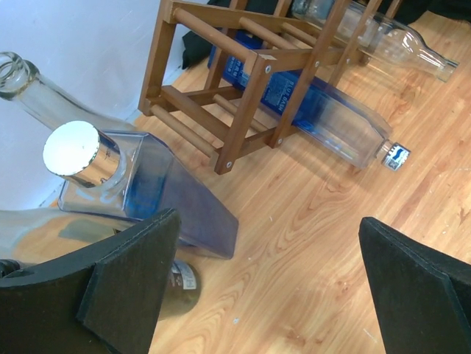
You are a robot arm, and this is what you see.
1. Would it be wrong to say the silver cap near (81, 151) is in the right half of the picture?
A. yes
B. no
A
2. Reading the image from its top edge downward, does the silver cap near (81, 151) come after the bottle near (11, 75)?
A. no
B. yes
B
